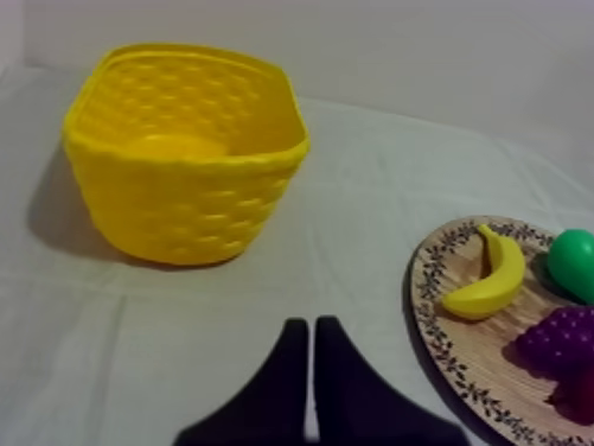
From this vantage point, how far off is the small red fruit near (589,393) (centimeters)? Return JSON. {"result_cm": 30.6}
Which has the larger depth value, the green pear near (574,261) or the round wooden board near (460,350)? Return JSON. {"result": "green pear"}
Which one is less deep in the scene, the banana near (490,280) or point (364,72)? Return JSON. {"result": "banana near (490,280)"}
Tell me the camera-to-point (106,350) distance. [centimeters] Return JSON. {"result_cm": 29.8}
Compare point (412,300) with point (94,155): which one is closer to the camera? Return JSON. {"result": "point (94,155)"}
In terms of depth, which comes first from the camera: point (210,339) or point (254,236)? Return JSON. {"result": "point (210,339)"}
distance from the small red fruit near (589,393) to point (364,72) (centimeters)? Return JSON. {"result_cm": 54.7}
